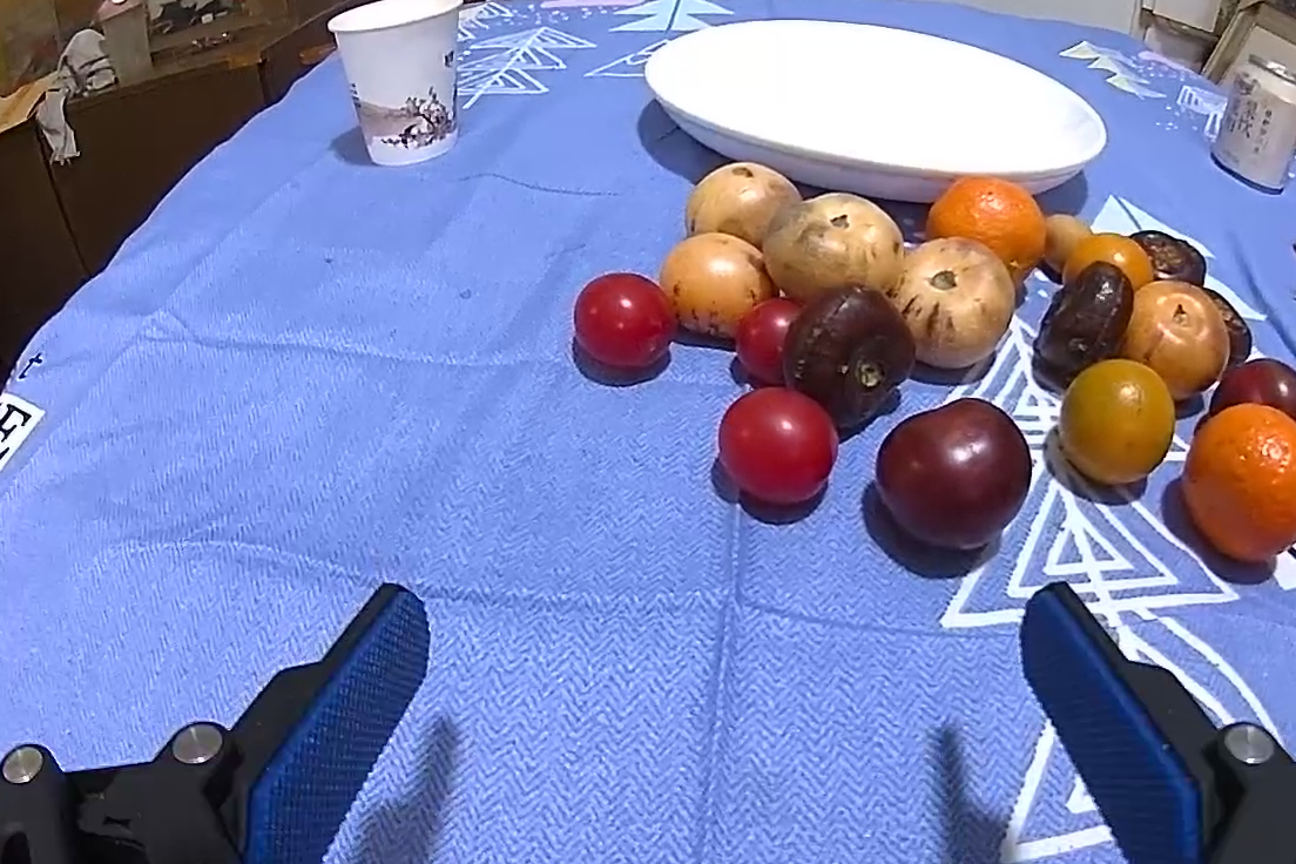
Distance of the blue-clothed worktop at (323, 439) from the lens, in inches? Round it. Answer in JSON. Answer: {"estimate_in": 8}
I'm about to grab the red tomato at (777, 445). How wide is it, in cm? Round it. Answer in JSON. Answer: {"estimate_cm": 3}
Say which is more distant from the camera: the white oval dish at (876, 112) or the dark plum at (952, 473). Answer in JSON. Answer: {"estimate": "white oval dish"}
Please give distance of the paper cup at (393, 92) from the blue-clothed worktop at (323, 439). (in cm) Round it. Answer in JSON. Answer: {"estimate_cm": 21}
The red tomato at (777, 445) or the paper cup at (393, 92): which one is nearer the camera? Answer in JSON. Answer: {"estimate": "red tomato"}
